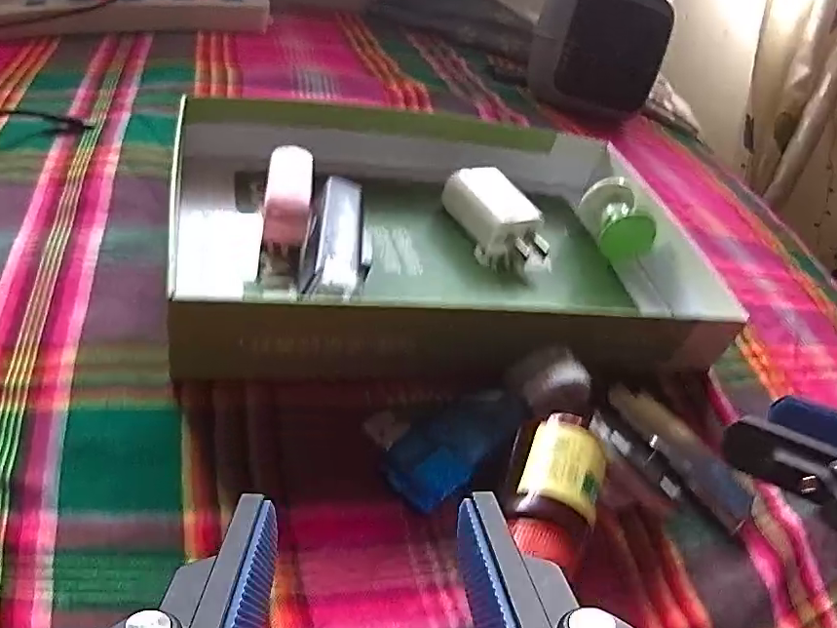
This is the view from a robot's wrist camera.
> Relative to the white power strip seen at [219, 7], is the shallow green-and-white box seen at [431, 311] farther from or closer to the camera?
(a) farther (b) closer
(b)
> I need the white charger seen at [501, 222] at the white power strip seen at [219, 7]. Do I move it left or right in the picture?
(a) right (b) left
(b)
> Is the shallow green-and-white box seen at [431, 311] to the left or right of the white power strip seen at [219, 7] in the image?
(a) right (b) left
(a)
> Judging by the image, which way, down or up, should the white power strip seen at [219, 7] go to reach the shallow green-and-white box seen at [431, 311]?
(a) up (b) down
(b)
